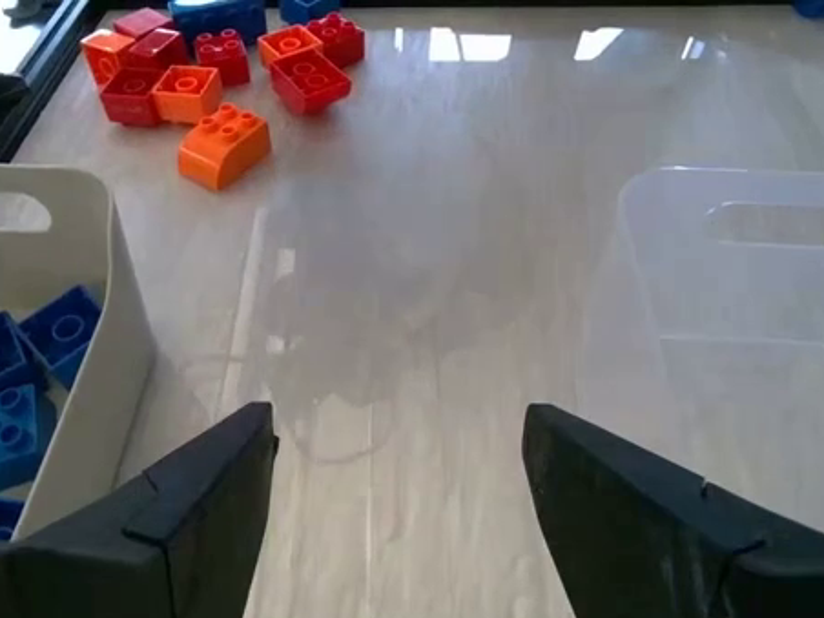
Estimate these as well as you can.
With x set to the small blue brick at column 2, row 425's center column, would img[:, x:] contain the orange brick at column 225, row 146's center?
Yes
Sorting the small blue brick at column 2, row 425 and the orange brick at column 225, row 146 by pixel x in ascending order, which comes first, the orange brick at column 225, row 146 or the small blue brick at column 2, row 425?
The small blue brick
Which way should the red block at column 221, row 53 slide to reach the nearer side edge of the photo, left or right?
Left
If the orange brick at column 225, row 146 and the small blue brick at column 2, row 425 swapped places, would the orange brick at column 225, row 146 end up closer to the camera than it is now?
Yes
